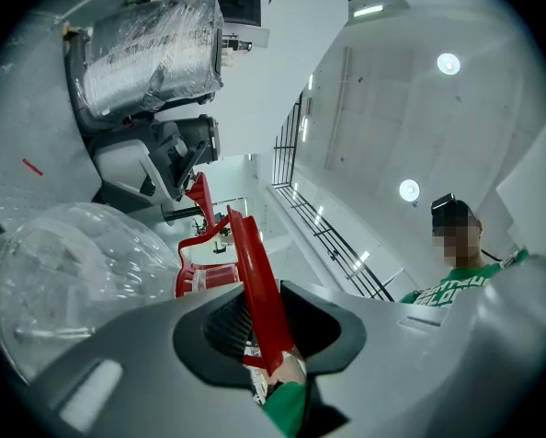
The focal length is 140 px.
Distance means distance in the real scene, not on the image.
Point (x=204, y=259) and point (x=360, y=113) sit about 6.83 metres from each other.
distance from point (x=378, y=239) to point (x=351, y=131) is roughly 4.20 metres
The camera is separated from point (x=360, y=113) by 3.91 metres.
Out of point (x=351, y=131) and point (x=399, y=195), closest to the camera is point (x=399, y=195).
